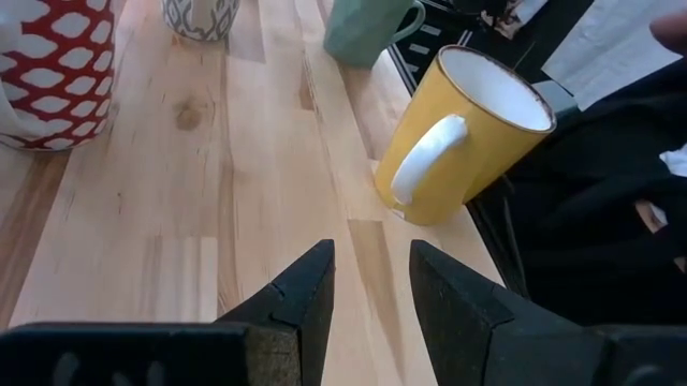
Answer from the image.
To line the yellow mug at [463, 135] up horizontally with the red-and-white patterned mug at [56, 65] in the image, which way should it slide, left or right?
left
If someone who confuses left with right were asked to point at the object on the right here, which would they point at, the yellow mug at [463, 135] or the red-and-white patterned mug at [56, 65]?
the red-and-white patterned mug
If the items were listed from top to bottom as they appear in the image, would the yellow mug at [463, 135] come after the red-and-white patterned mug at [56, 65]?
yes
